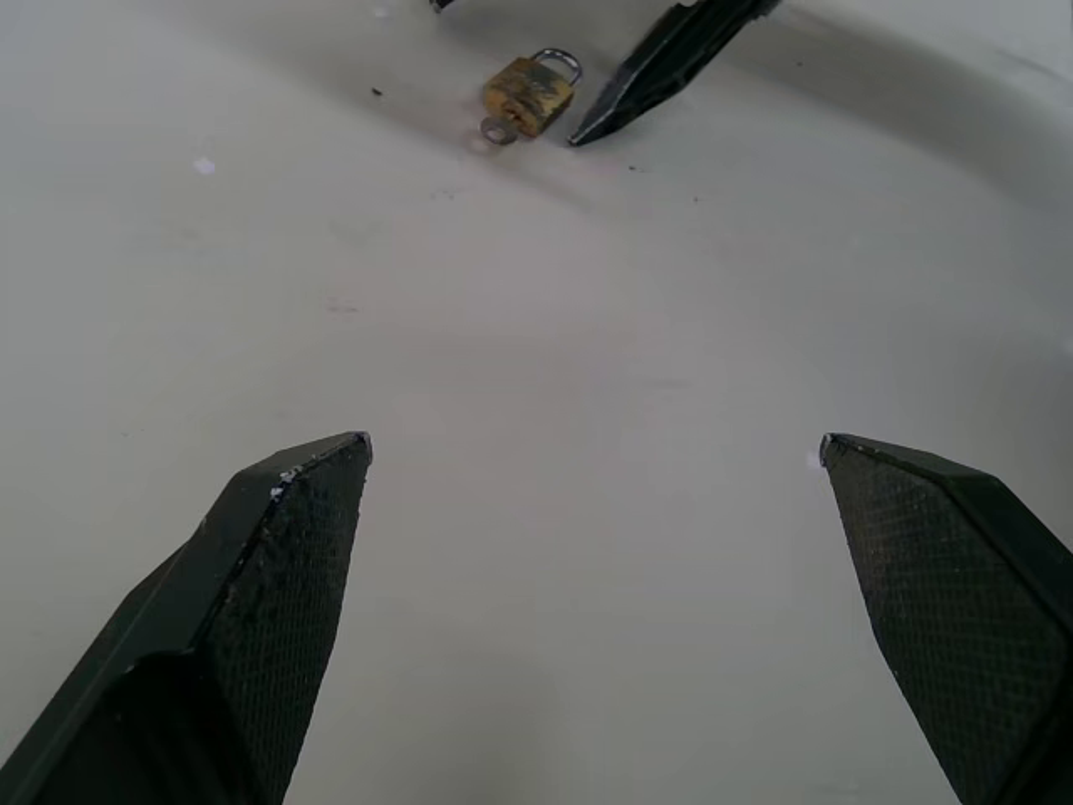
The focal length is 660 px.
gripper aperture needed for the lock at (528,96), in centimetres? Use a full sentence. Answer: The real-world width of the lock at (528,96) is close to 2.3 cm.
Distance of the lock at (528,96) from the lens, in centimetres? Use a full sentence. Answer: From where the picture was taken, the lock at (528,96) is about 20.9 cm away.
